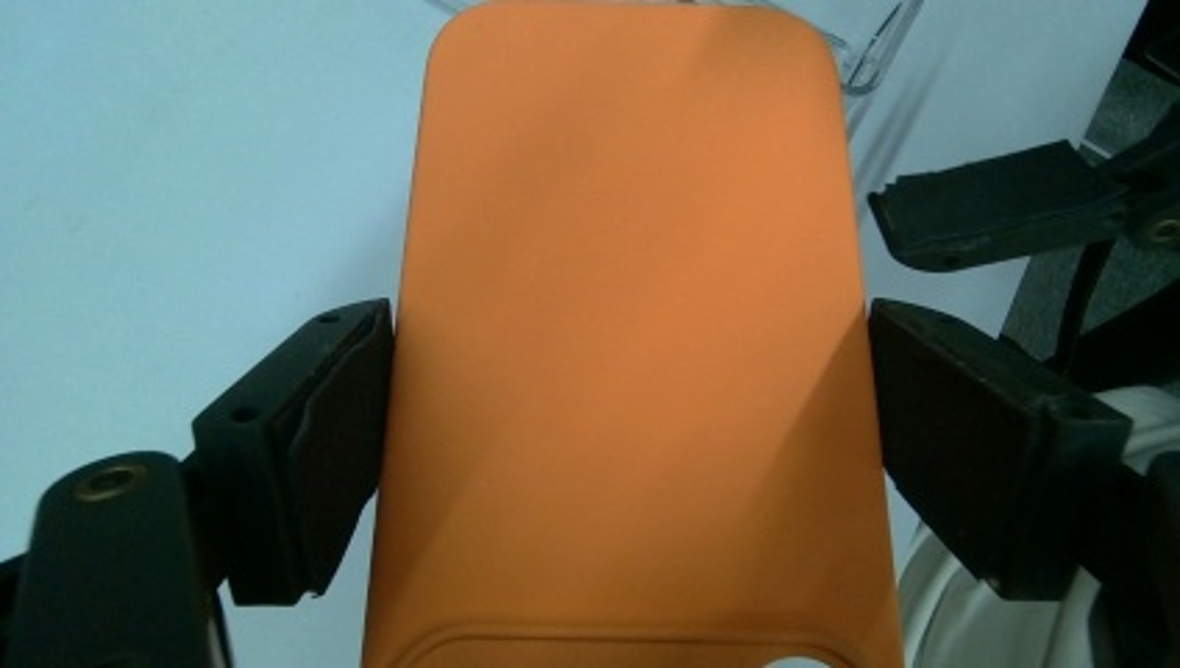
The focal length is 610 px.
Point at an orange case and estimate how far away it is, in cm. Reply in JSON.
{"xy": [633, 521], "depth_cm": 8.0}
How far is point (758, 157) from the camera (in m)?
0.095
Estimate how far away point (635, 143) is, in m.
0.096
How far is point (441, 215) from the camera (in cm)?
9.2
